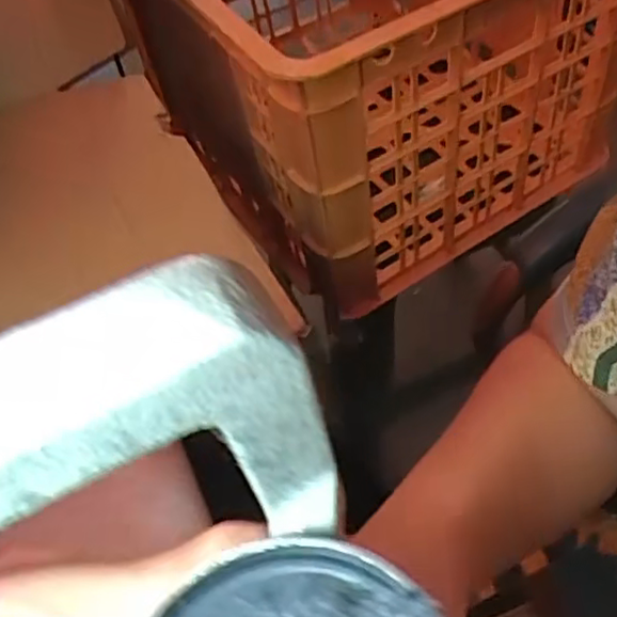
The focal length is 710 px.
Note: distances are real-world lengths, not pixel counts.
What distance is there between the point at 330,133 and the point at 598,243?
0.230 metres

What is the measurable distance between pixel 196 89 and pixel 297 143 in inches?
9.69

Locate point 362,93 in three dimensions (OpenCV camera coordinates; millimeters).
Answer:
(37, -145, 468)

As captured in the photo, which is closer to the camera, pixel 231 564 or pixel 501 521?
pixel 231 564

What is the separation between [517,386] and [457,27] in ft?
0.910

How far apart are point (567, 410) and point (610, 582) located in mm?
144

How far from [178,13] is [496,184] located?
32.4cm

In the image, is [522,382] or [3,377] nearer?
[3,377]

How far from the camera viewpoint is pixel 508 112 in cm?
59.0

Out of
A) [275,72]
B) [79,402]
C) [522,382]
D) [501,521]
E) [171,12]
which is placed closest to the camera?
[79,402]

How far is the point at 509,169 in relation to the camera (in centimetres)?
65.4

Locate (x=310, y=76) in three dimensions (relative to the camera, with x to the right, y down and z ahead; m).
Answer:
(0.001, -0.142, 0.427)

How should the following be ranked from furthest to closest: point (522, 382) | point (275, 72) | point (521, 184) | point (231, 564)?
point (521, 184), point (275, 72), point (522, 382), point (231, 564)

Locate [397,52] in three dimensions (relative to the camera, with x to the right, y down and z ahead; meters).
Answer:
(0.060, -0.172, 0.464)

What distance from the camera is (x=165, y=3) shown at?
58.0 cm

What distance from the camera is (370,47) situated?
43.5 centimetres

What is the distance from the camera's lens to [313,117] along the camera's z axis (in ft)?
1.519

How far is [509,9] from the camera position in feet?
1.572

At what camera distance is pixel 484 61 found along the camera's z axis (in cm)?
51.6

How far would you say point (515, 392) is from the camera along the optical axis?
1.013 feet

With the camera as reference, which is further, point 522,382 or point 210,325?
point 522,382

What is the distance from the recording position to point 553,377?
1.060 feet

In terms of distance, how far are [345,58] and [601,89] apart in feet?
1.070
